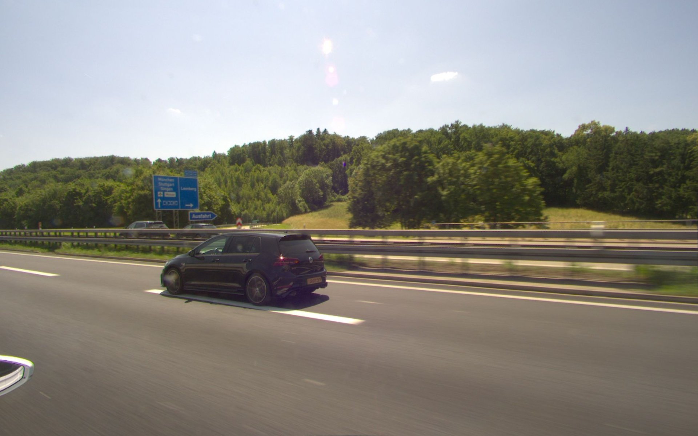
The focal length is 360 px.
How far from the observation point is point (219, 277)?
24.6 feet

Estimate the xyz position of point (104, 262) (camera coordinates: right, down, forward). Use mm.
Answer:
(-11516, 1692, 16785)

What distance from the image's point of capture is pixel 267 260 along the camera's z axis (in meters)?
6.87

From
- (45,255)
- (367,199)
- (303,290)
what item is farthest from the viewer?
(367,199)

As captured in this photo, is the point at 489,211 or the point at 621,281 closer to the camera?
the point at 621,281

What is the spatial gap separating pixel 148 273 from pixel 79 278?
191 cm

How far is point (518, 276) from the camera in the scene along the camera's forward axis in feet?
32.7

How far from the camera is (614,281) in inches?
355

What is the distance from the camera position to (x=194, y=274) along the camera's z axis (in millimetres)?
7872

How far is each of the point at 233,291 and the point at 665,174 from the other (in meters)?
99.1

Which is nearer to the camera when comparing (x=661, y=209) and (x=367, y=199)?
(x=367, y=199)

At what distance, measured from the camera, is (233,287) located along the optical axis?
741 centimetres

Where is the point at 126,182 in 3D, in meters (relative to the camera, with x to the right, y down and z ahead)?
(-40.90, -7.39, 65.39)

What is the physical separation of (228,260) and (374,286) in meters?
3.91

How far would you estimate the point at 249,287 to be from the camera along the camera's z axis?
280 inches

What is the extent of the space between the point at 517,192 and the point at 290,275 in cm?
2590

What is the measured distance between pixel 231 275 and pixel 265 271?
921 millimetres

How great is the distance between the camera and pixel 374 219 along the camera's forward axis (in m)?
38.7

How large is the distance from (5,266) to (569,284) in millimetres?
20468

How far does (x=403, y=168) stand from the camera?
34.0 metres

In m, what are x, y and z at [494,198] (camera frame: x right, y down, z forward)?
(11.83, -2.09, 29.15)

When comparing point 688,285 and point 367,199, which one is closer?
point 688,285

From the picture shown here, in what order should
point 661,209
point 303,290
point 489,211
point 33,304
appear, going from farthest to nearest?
1. point 661,209
2. point 489,211
3. point 33,304
4. point 303,290
